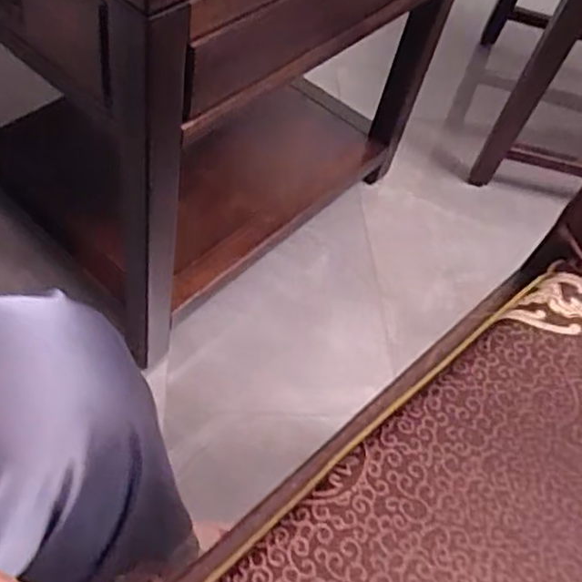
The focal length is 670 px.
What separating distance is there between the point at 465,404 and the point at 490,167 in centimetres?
86.9

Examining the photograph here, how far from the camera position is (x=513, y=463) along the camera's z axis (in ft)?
1.147

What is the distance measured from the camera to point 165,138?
0.563m

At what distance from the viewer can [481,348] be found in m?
0.391

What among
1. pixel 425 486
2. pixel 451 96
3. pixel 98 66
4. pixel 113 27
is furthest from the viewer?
pixel 451 96

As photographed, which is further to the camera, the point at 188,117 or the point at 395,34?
the point at 395,34

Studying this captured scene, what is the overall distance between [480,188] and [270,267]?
41.8 cm

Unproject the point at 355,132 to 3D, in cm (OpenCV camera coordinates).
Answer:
(10.6, -26.3, 110.2)

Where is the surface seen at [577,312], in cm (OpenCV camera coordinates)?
(16.8, 1.1, 41.4)

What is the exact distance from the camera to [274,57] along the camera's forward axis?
614 millimetres

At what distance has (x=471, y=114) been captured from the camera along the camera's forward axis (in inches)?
61.58

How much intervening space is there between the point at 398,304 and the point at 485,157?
32.9cm

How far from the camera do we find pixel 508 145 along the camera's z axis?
115.5 centimetres

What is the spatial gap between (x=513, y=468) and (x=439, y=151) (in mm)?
1178

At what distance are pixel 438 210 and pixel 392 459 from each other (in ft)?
2.723

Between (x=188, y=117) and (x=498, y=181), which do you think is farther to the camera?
(x=498, y=181)

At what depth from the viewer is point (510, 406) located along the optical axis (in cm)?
36.8

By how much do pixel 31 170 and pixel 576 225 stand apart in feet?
2.306

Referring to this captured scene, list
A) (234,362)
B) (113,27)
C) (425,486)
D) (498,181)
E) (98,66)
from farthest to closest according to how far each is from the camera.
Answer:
(498,181) > (234,362) > (98,66) > (113,27) > (425,486)

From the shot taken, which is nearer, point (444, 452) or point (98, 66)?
point (444, 452)

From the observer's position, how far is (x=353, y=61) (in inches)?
53.40

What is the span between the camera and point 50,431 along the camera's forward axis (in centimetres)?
31.0

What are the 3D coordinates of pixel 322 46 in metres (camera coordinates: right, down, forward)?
(0.033, -0.250, 0.671)
